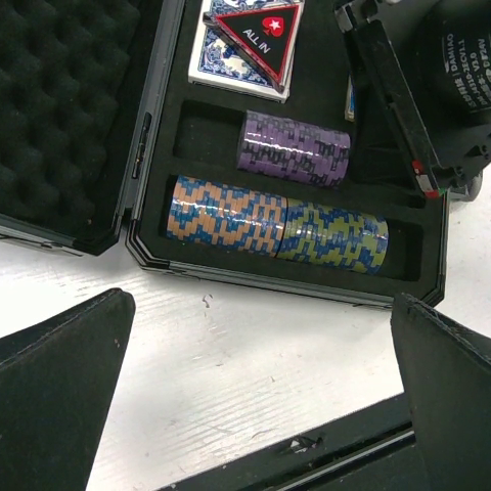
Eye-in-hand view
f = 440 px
Q: Robot, how far forward along the tool axis is the purple chip roll from your fingertips? Give it in millimetres. Reply in plain English.
A: Close to 139 millimeters.
Q: Lateral offset, tool tip to the purple chip roll? Give it in millimetres. Reply in plain English.
A: That's 15 millimeters right.
Q: At what distance from the camera does the red-black triangle appear? Give it in millimetres. Reply in plain English.
A: 286 millimeters from the camera.
